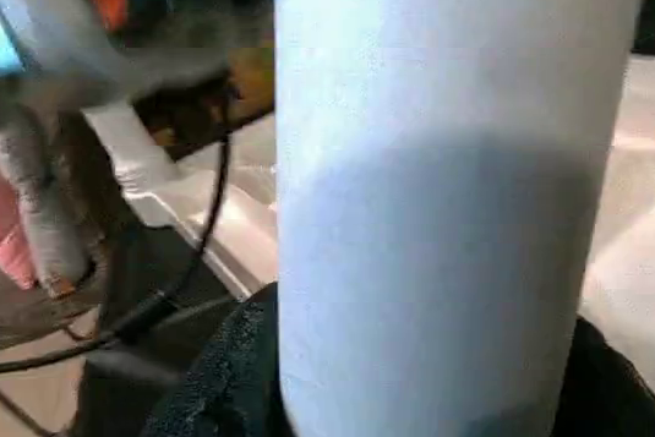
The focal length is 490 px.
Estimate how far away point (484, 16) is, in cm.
5.0
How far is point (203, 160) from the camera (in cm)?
48.1
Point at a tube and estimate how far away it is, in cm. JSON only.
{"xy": [448, 98], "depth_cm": 5.3}
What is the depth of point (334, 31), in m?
0.053
